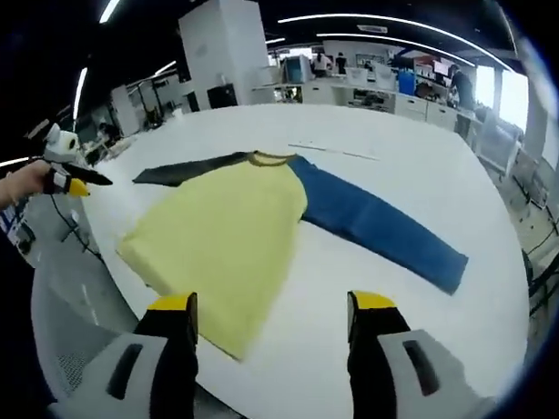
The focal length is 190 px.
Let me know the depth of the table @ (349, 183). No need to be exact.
Somewhere near 39 cm.
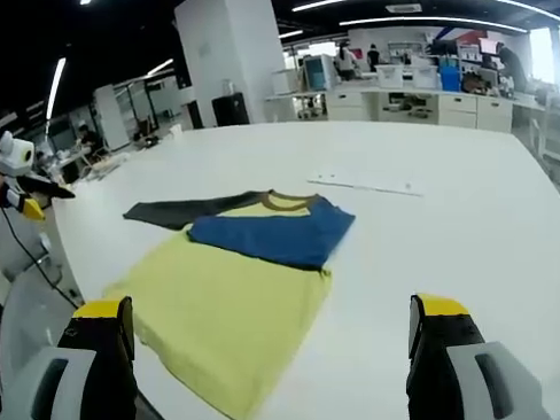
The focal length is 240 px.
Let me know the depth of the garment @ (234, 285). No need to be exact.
Somewhere near 36 cm.
